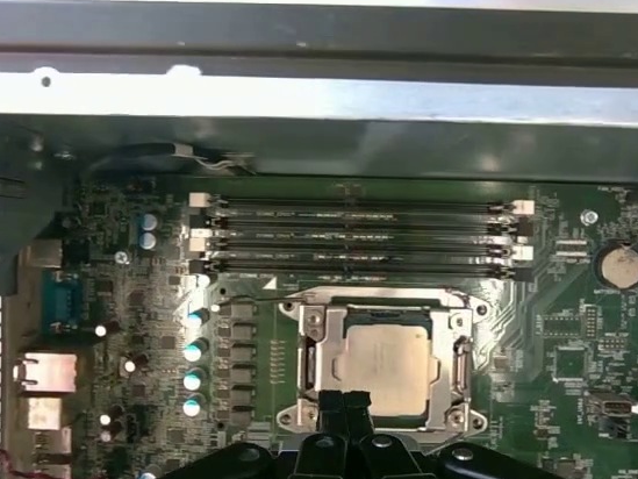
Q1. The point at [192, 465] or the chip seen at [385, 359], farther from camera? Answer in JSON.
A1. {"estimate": "chip seen at [385, 359]"}

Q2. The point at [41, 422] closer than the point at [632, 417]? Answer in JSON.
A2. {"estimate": true}

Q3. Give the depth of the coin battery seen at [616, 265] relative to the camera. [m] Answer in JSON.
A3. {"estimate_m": 0.222}

